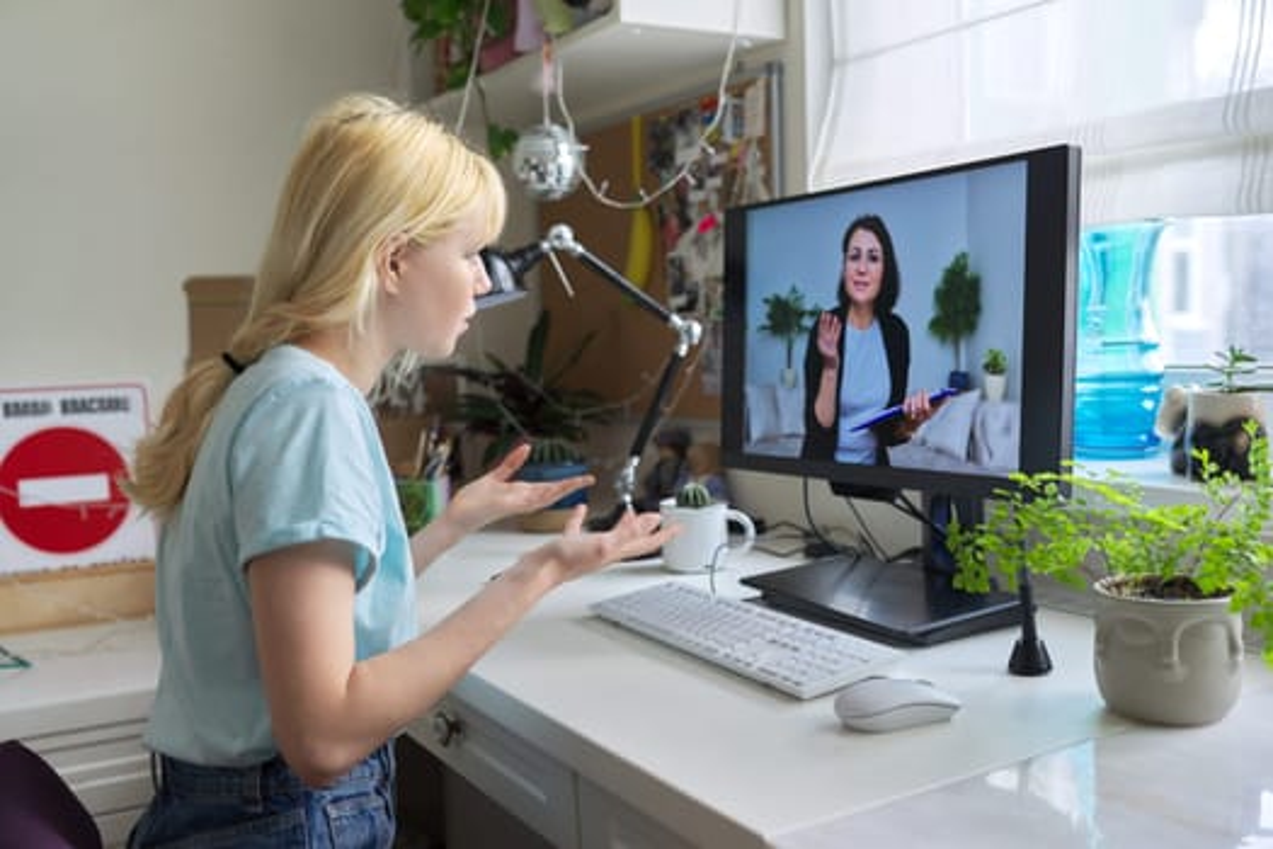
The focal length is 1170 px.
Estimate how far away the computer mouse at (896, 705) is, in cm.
90.3
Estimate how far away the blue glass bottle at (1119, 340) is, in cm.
139.0
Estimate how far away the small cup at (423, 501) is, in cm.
182.4
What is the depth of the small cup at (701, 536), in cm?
148.8
